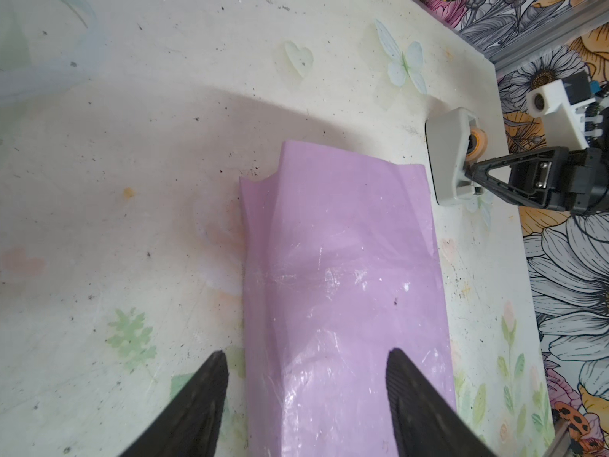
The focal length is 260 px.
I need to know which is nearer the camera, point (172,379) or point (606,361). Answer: Point (172,379)
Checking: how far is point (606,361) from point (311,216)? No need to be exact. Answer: 27 inches
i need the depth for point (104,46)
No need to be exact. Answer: 7 inches
